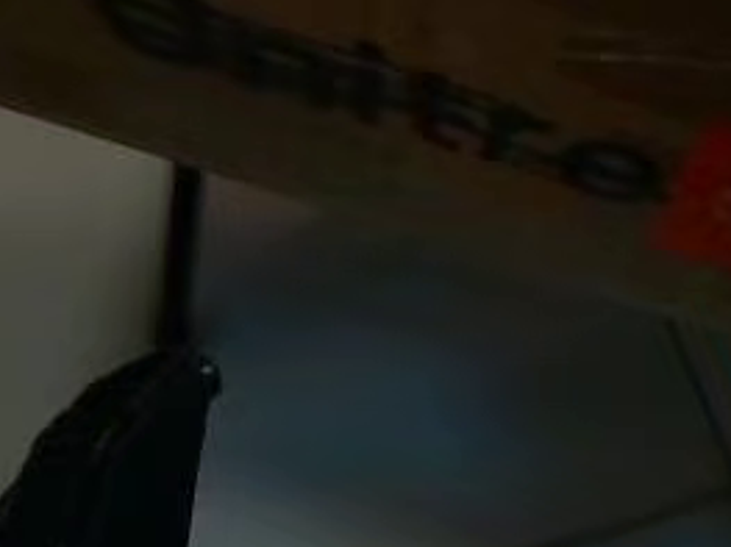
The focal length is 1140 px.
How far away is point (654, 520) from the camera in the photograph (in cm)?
76.2

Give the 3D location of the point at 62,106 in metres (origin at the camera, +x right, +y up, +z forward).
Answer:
(-0.099, 0.055, 0.377)

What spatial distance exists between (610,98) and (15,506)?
202 millimetres

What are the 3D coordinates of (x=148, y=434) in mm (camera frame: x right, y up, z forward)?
(-17, -13, 94)

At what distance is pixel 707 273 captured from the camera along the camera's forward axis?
324 mm

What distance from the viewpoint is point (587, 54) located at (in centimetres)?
24.7

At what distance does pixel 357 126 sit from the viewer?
1.041 feet

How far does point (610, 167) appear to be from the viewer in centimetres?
28.9

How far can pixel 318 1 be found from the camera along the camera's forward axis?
0.266 meters

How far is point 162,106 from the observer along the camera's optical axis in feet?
1.150

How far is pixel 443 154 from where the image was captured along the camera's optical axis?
31.5 cm

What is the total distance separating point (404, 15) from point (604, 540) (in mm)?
570

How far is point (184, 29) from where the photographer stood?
30.2 centimetres

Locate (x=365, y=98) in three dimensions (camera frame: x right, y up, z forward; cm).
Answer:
(0.0, 4.6, 30.0)
